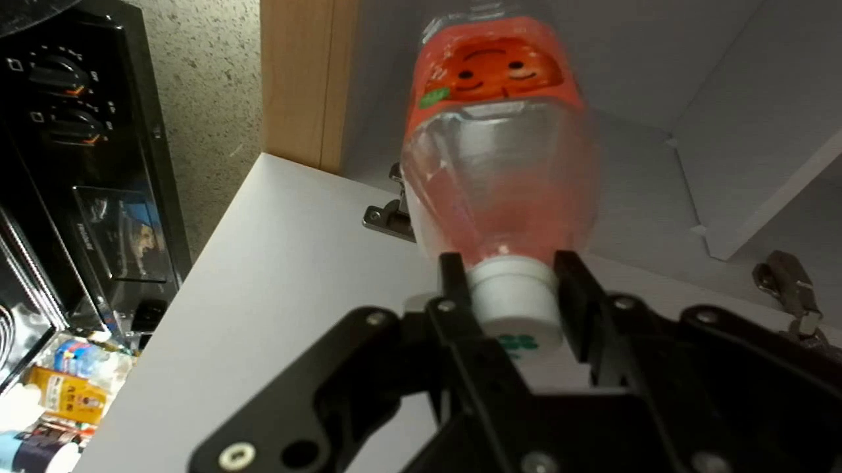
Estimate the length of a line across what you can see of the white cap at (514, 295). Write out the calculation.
Physical span ≈ 3.4 cm
Opposite edges: (508, 256), (525, 359)
Apparent span = √((525 − 508)² + (359 − 256)²) = 104 px
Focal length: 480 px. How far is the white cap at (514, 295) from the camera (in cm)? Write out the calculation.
Depth = focal length × physical span ÷ apparent span = 480 × 3.4 ÷ 104 = 15.7 cm
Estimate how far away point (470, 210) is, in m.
0.17
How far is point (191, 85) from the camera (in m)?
0.73
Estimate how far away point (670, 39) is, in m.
0.53
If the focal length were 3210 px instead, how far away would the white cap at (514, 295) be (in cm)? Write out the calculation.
Depth = focal length × physical span ÷ apparent span = 3210 × 3.4 ÷ 104 = 104.9 cm
